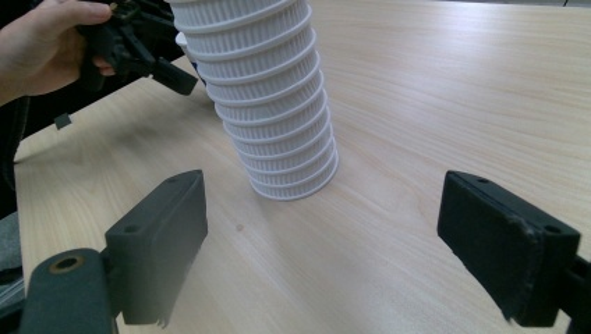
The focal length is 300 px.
> Please determine whether point (x=308, y=157) is closer to the camera than point (x=329, y=36). Write 1 for yes and 0 for no.
1
> Please determine whether point (x=35, y=206) is closer to the camera than point (x=364, y=237). Write 1 for yes and 0 for no.
0
> Please determine whether point (x=38, y=148) is closer to the camera than point (x=510, y=117). Write 1 for yes and 0 for no.
0
> I want to know how far point (x=156, y=228) is from the camera. (in millimeters) A rough figure will do.
68
> What distance separates point (x=364, y=237) from point (x=510, y=117)? (in millimeters) A rough figure will do.
165
